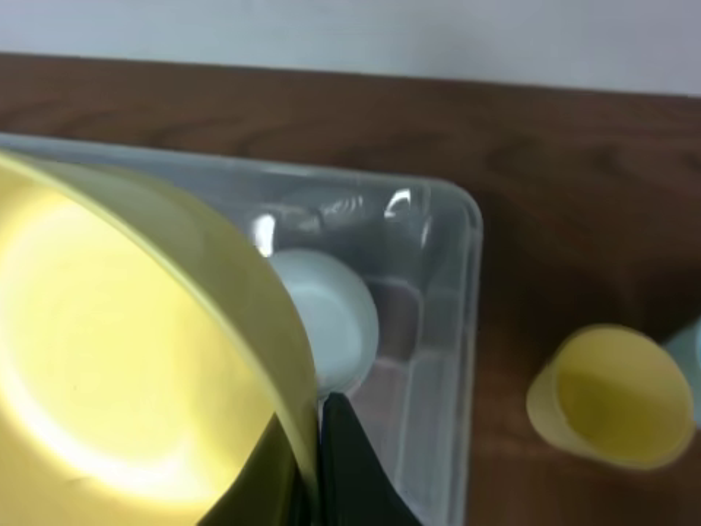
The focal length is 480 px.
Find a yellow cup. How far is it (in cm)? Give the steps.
Position in the image: (611, 402)
Edge pixels: (596, 457), (637, 333)
Size in the image = sqrt((637 - 596)**2 + (457 - 333)**2) = 131 px
True size ~ 7.8 cm
Depth = focal length * true size / size in the image = 480 * 7.8 / 131 = 28.6 cm
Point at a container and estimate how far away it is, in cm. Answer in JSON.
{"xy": [396, 224], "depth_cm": 31.9}
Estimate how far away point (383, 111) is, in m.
0.470
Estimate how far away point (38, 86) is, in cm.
53.5
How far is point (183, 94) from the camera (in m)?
0.507
